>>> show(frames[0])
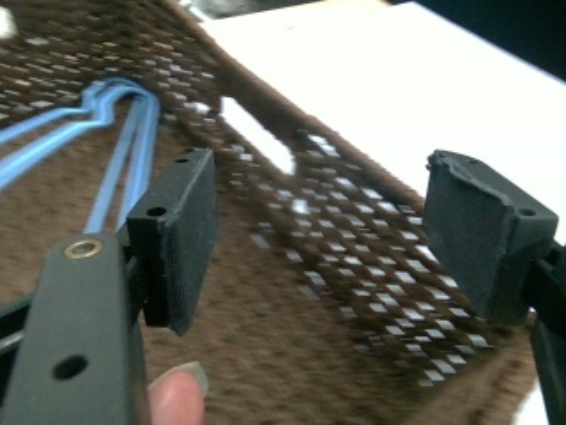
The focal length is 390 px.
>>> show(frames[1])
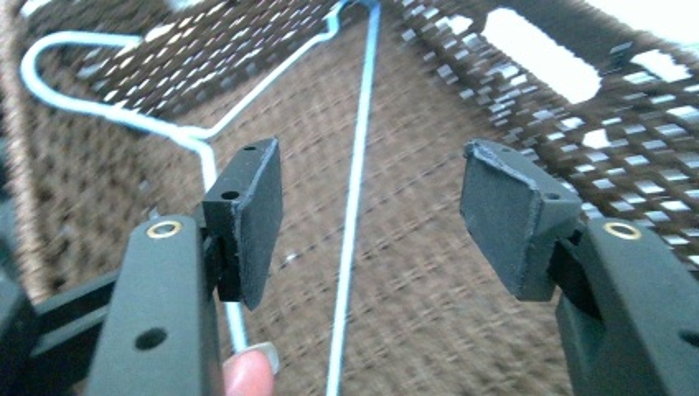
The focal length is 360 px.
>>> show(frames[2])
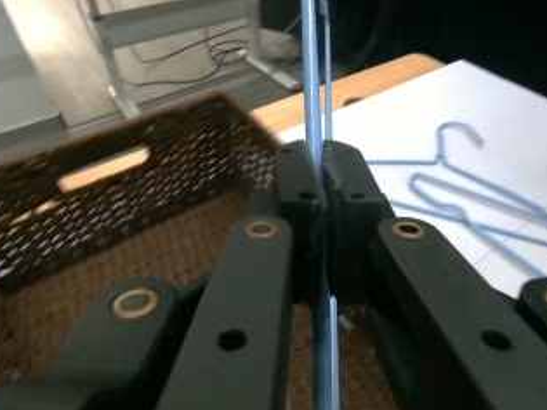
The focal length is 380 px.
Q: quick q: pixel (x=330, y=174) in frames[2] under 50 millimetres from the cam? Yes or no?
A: No
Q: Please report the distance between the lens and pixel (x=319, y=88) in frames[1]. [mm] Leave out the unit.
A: 301
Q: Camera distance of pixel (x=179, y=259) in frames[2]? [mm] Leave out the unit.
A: 375
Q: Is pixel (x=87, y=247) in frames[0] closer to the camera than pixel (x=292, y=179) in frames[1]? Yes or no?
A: Yes
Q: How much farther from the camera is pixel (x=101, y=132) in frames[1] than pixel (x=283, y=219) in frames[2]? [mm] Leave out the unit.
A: 153
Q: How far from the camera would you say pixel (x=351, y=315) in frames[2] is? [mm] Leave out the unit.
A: 328
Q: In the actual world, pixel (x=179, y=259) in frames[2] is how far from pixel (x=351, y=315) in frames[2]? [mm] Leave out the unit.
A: 173
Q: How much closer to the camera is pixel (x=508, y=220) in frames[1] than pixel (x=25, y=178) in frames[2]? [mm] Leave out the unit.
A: 222
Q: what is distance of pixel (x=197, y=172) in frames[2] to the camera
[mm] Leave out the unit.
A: 425
